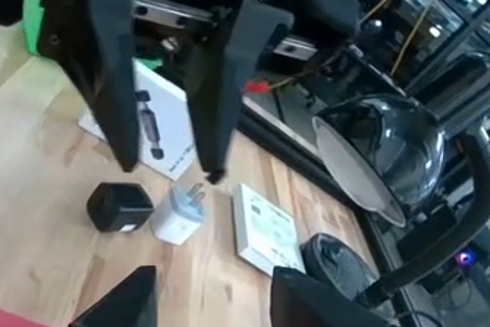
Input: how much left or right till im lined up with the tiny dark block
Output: Roughly 5.6 cm left for the tiny dark block.
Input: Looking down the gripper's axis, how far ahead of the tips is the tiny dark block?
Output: 24.4 cm.
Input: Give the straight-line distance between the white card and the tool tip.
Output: Close to 41.0 cm.
